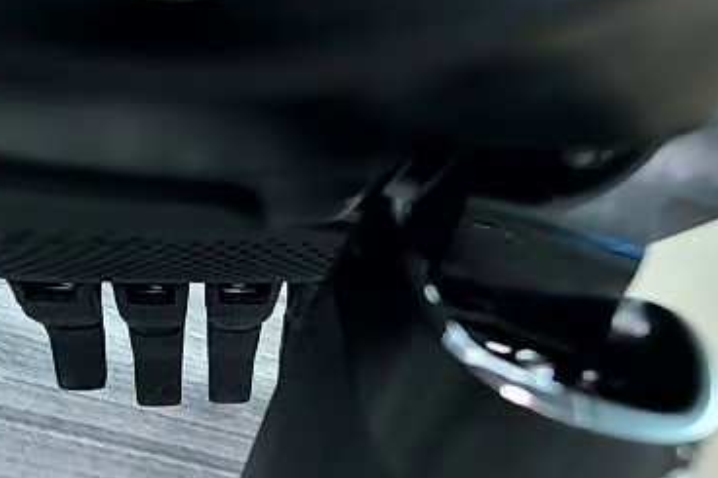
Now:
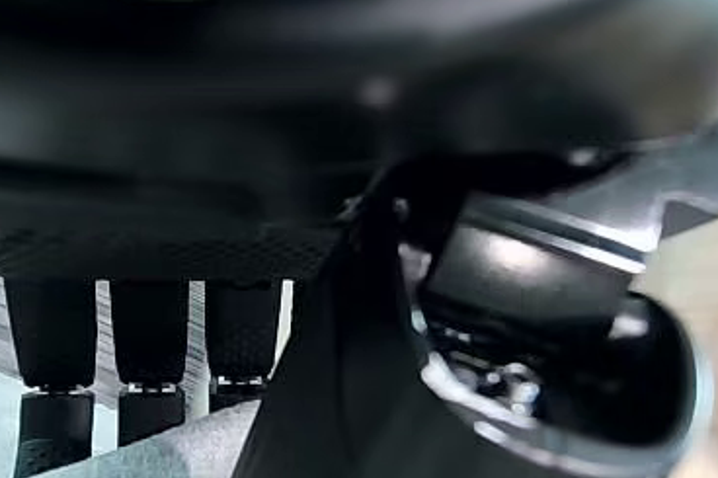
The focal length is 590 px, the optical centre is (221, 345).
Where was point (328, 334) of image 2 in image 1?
on the gripper
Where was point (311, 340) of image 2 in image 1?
on the gripper
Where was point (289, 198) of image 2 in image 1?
on the gripper
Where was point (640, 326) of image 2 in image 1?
on the gripper
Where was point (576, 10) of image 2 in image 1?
on the gripper
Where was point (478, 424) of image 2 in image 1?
moved
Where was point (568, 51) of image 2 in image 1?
on the gripper
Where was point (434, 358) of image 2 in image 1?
moved
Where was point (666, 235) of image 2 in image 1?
on the gripper
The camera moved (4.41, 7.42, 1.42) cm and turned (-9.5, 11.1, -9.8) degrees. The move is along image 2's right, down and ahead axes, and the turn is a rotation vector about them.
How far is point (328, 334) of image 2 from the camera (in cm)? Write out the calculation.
Match in image 1: it moves with the camera, so can't triangulate
Depth by eye ≈ 7.1 cm
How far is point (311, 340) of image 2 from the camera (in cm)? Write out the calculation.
Match in image 1: it moves with the camera, so can't triangulate
Depth by eye ≈ 7.4 cm
